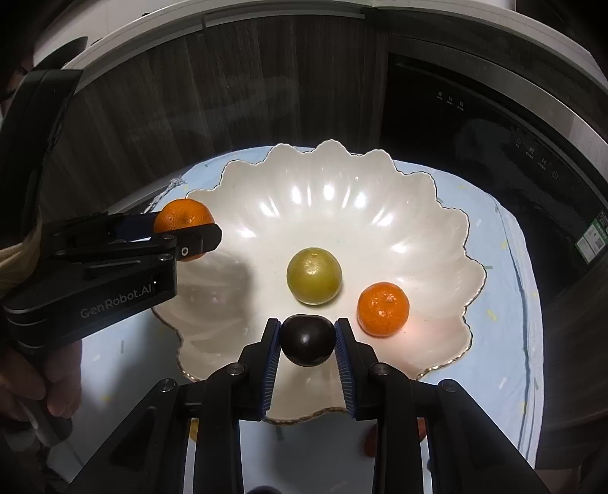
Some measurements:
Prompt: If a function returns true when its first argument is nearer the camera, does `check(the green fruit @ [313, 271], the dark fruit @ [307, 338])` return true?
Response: No.

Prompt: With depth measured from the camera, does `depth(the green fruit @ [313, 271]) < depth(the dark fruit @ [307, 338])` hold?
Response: No.

